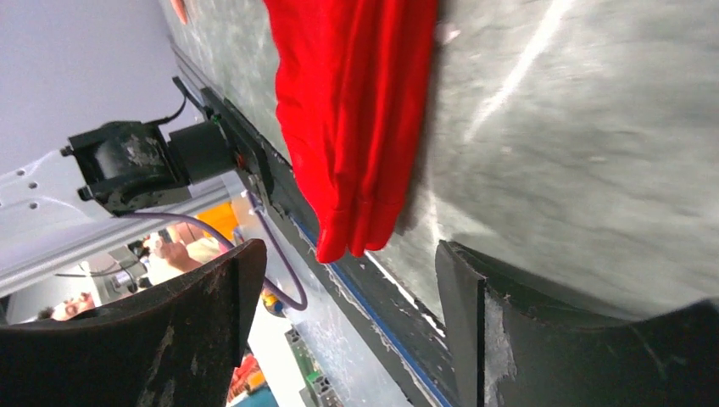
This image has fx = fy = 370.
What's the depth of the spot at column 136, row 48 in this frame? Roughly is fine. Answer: Roughly 56 centimeters.
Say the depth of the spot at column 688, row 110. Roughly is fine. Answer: Roughly 7 centimeters.
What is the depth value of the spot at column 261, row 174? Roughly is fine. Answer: Roughly 36 centimeters.
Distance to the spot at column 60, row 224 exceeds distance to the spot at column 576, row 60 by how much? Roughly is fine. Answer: Roughly 26 centimeters.
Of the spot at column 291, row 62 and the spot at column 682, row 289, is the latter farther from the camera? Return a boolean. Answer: False
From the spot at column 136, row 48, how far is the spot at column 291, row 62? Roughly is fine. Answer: Roughly 55 centimeters.
